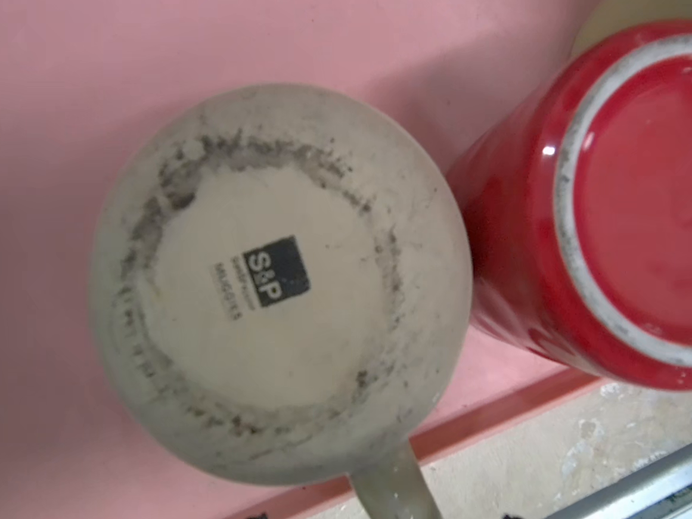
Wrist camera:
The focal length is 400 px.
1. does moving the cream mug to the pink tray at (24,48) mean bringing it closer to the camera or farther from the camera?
farther
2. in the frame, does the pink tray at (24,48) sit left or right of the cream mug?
left
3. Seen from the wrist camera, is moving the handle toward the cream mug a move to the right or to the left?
left
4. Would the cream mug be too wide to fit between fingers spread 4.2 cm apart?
Yes.
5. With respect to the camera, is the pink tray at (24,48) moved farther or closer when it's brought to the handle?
closer
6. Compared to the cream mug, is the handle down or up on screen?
down
